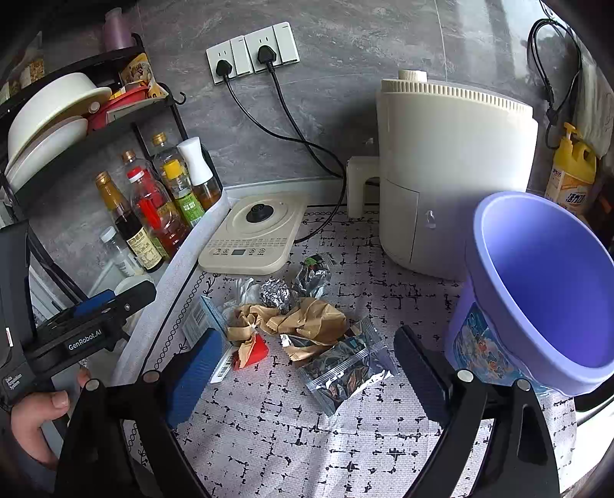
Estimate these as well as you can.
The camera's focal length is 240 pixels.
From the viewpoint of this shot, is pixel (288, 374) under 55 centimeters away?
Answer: yep
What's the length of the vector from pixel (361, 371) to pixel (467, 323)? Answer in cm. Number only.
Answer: 11.3
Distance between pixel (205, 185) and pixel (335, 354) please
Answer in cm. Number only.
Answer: 43.4
